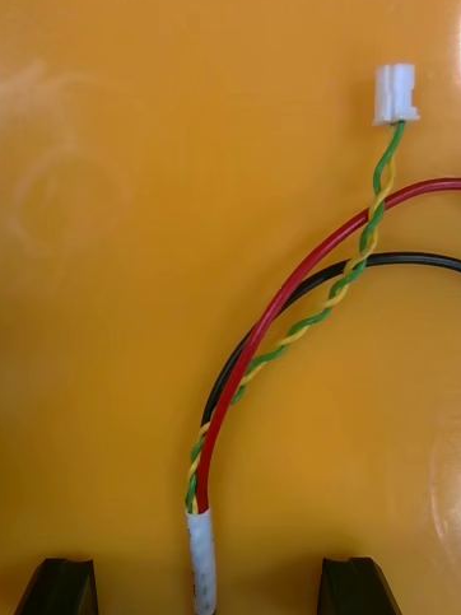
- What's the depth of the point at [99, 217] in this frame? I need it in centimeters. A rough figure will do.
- 8 cm.
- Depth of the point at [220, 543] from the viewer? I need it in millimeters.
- 99 mm.
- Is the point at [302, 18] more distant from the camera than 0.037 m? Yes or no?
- Yes.
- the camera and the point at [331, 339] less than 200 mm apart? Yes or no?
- Yes.
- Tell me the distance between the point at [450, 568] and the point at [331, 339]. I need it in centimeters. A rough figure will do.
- 6 cm.
